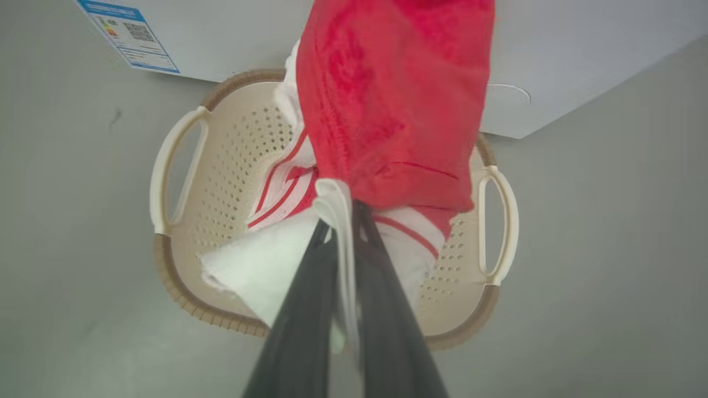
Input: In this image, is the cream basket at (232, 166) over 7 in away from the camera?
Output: Yes
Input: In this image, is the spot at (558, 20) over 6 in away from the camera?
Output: Yes
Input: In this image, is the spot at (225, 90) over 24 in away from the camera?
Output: No
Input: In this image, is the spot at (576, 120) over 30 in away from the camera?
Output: No
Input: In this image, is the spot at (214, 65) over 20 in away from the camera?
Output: No
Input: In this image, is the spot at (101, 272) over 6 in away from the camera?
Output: Yes
